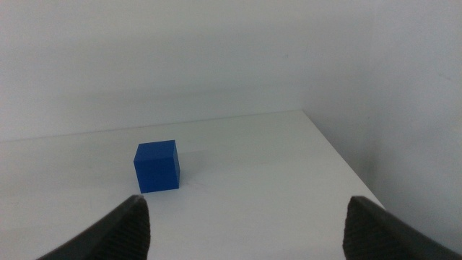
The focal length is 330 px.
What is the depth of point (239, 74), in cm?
63.8
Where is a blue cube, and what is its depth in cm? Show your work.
Position in the image: (157, 165)
Endpoints: (153, 142), (159, 190)
Span in pixels = sqrt((159 - 153)^2 + (190 - 142)^2) = 48 px
Actual span: about 6.8 cm
Distance = focal length * actual span / span in pixels = 330 * 6.8 / 48 = 46.8 cm
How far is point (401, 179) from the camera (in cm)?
59.1
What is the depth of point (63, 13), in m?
0.562
